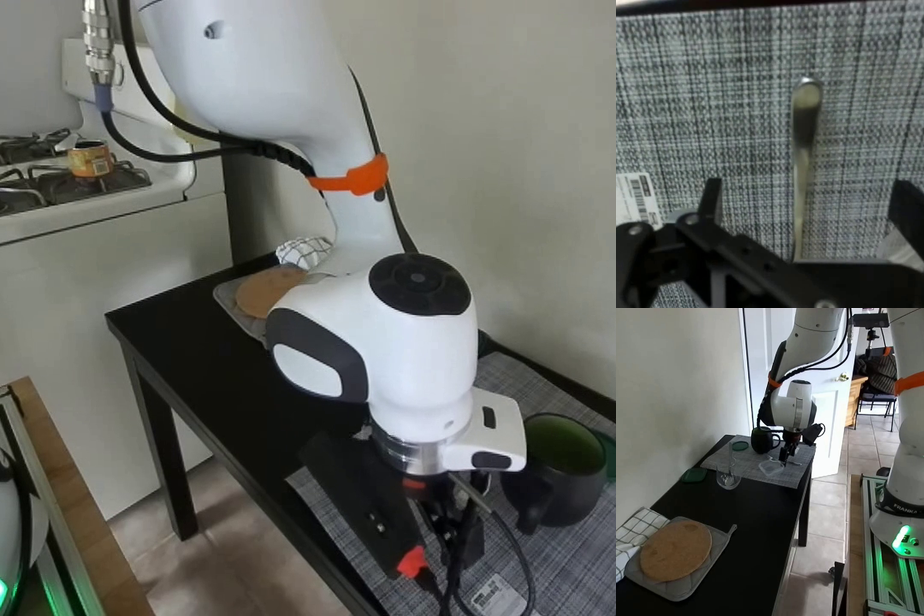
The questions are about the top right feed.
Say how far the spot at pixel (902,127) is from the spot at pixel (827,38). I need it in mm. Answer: Just about 56 millimetres.
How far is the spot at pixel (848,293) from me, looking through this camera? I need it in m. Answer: It's 0.08 metres away.
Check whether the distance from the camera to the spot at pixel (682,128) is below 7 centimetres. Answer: no
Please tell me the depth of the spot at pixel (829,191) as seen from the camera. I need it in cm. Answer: The spot at pixel (829,191) sits about 17 centimetres away.
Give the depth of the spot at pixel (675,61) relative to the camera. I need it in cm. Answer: Around 13 centimetres.
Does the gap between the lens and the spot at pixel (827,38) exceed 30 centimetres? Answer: no
